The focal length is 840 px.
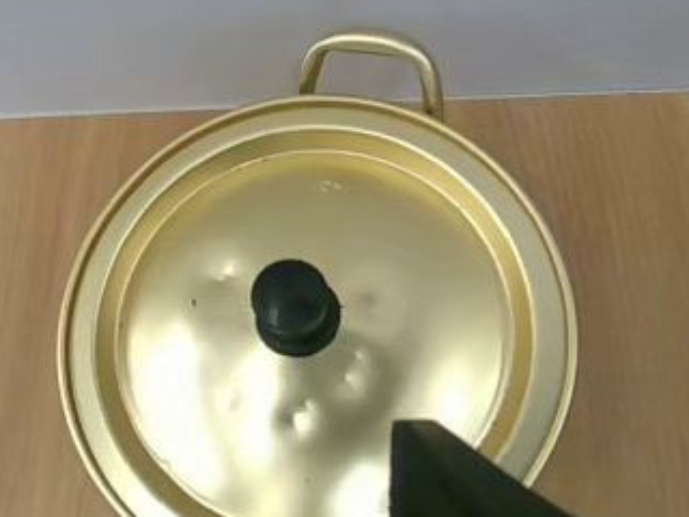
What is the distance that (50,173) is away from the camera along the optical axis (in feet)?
1.289

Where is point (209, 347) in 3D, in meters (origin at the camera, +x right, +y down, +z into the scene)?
(-0.046, 0.030, 0.278)

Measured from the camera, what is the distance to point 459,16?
0.335m

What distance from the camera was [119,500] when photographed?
10.30 inches

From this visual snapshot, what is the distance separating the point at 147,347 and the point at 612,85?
0.234 metres

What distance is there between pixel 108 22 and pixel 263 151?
9.5cm

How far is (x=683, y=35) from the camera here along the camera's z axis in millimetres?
348

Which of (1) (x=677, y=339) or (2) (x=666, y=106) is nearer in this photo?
(1) (x=677, y=339)

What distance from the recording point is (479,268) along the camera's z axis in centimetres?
28.5

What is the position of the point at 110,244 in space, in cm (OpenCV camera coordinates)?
(-8.5, -0.5, 29.5)

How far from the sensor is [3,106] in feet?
1.304

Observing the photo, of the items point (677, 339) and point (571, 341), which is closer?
point (571, 341)

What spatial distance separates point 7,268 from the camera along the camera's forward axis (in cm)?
37.7

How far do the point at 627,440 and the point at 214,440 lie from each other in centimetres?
15.9

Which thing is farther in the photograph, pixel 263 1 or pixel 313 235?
pixel 263 1

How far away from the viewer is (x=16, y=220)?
385 mm

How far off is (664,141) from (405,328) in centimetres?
16.7

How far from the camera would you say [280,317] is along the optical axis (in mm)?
253

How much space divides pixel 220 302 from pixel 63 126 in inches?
6.82

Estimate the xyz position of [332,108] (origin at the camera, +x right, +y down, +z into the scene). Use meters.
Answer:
(-0.005, -0.054, 0.305)

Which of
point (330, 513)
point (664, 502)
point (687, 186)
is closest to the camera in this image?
point (330, 513)

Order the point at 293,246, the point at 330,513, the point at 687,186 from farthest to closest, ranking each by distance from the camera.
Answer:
the point at 687,186 > the point at 293,246 > the point at 330,513

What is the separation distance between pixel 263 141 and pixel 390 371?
0.313ft
